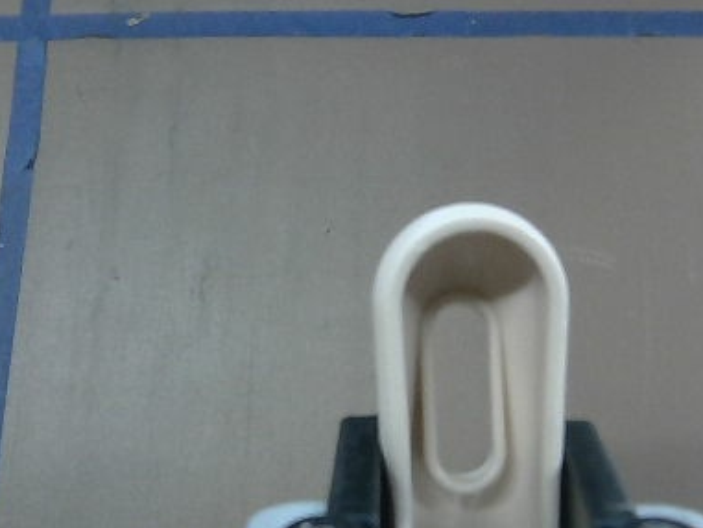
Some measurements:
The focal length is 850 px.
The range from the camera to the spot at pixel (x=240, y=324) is 10.3 inches.
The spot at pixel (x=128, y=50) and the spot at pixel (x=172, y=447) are 5.3 inches apart.
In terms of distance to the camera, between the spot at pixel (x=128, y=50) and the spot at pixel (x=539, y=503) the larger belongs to the spot at pixel (x=128, y=50).
